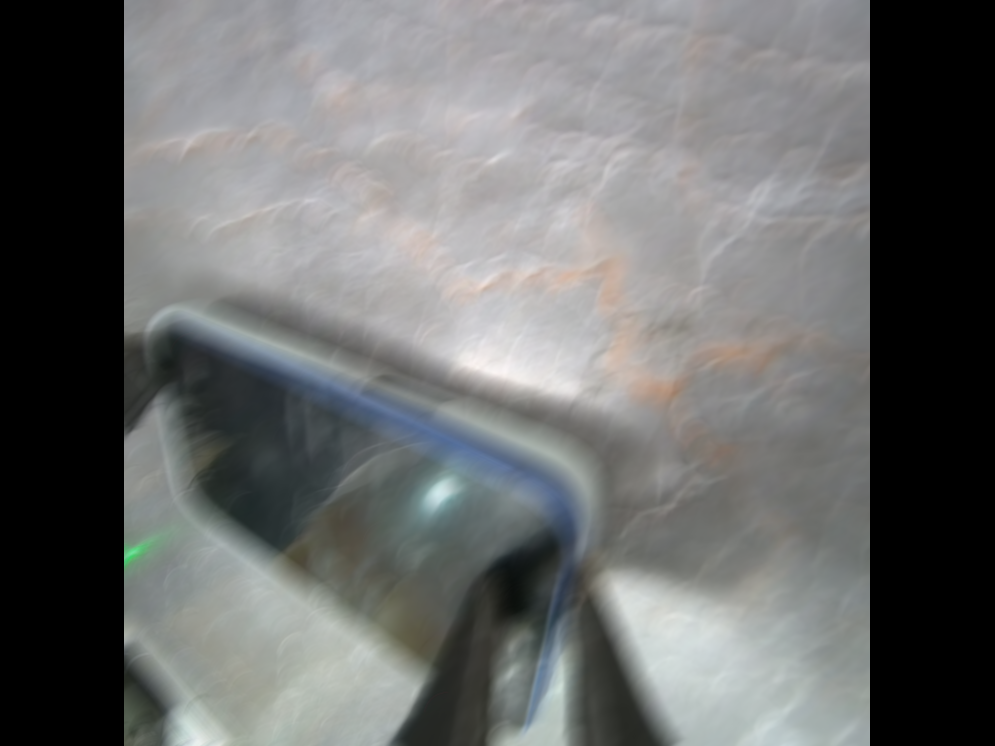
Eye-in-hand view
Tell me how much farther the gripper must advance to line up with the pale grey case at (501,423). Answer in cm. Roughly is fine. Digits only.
2
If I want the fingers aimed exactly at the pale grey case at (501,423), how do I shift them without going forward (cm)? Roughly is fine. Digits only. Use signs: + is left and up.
(1, 3)
